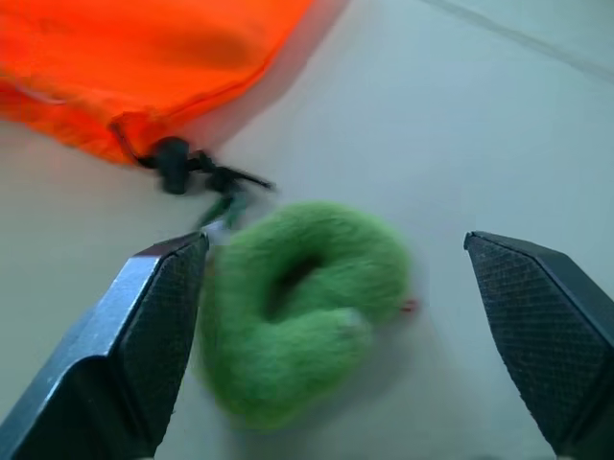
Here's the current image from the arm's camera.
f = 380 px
i need the depth for the fuzzy lime-green toggle
Reply in plain English. -> The fuzzy lime-green toggle lies at roughly 3.7 in from the camera.
Ignore everything else; how wide is the fuzzy lime-green toggle? Reply in plain English. -> In reality, the fuzzy lime-green toggle is 2.5 in wide.
